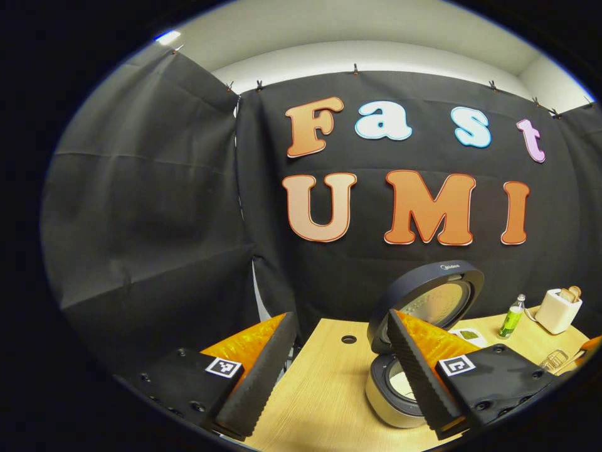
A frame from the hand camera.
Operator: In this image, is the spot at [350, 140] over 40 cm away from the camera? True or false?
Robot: true
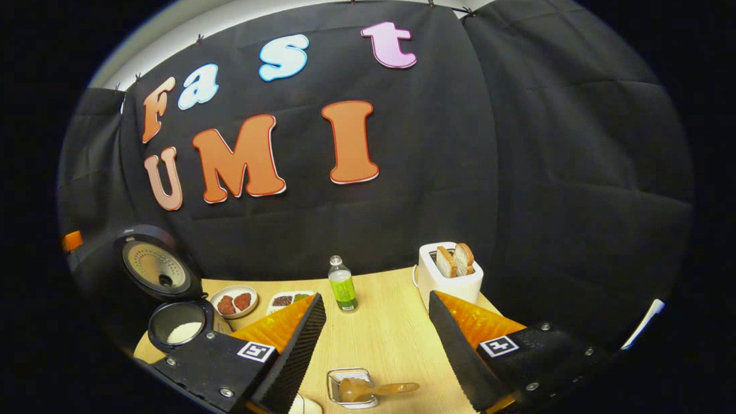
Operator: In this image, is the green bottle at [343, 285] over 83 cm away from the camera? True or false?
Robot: false
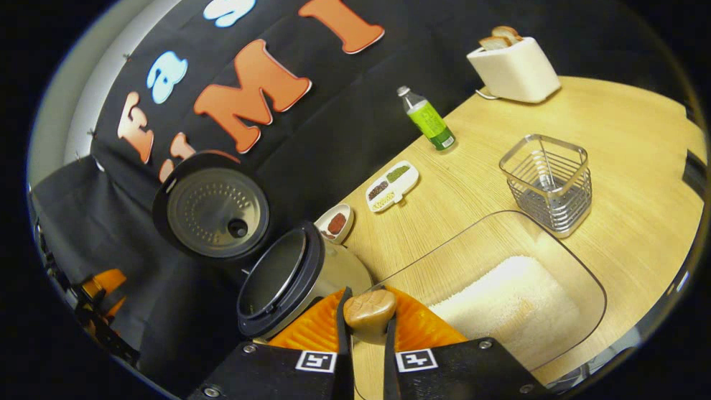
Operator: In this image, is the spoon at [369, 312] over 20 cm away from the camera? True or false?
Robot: false
